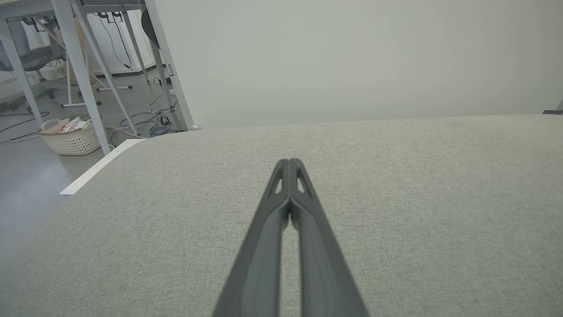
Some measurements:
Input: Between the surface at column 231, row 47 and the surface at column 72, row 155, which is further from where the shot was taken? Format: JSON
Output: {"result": "surface at column 72, row 155"}
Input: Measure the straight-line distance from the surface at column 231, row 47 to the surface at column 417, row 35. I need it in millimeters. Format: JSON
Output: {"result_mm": 506}
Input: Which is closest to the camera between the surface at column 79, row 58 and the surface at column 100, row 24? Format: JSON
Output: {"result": "surface at column 79, row 58"}
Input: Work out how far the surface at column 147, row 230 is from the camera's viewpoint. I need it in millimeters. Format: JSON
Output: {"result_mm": 261}
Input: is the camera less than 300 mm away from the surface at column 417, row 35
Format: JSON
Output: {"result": false}
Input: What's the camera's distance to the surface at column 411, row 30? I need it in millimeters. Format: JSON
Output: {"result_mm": 547}
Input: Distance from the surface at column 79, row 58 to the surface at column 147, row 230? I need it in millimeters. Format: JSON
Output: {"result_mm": 1024}
